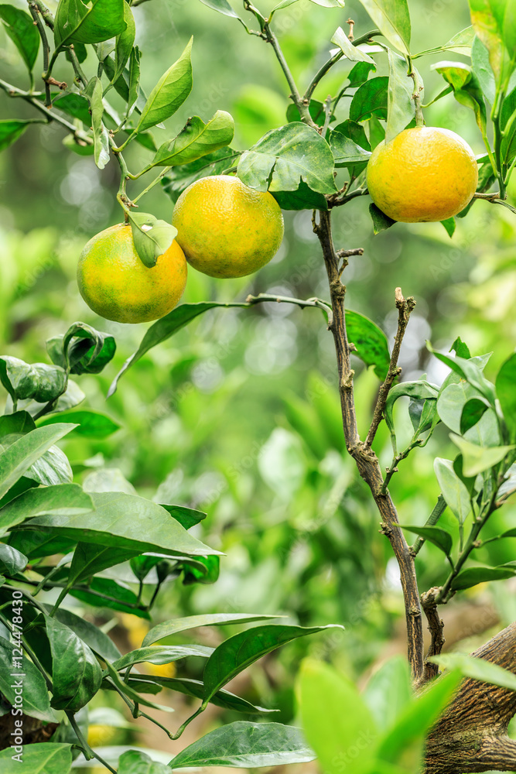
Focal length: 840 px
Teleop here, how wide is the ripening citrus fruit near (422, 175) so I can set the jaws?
I'd estimate 6.3 centimeters.

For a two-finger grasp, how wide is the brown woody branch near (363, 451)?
Best guess: 1.2 centimeters.

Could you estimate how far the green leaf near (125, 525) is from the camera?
Its depth is about 43.4 centimeters.

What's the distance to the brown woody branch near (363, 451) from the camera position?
Around 50.3 centimeters.

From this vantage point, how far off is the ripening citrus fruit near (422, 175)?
It's about 47.4 centimeters away.

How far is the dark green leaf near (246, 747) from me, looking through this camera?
About 46.5 centimeters from the camera.

